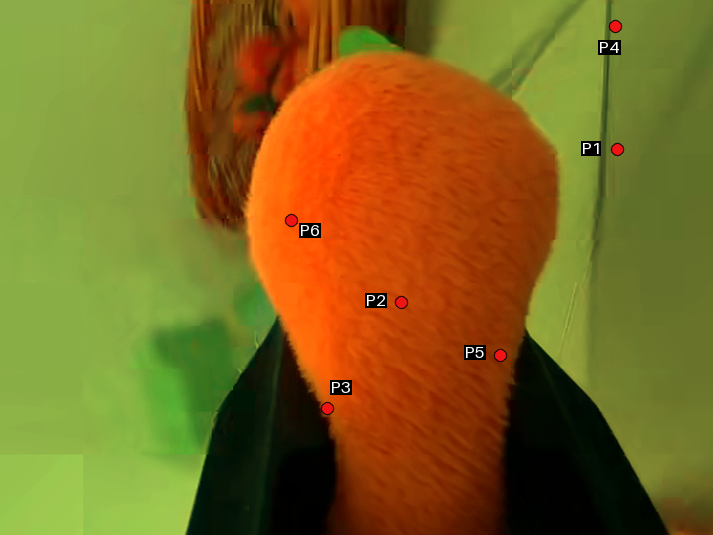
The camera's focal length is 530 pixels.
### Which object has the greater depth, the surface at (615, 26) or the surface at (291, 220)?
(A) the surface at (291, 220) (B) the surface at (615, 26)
(B) the surface at (615, 26)

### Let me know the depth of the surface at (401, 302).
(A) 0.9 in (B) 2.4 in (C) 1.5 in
(B) 2.4 in

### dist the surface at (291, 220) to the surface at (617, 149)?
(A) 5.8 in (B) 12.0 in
(A) 5.8 in

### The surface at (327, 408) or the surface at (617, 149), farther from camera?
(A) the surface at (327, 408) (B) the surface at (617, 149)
(B) the surface at (617, 149)

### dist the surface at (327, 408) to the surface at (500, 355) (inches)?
0.8 in.

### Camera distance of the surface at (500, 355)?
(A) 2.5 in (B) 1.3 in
(A) 2.5 in

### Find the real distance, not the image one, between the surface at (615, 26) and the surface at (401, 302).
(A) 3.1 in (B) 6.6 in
(B) 6.6 in

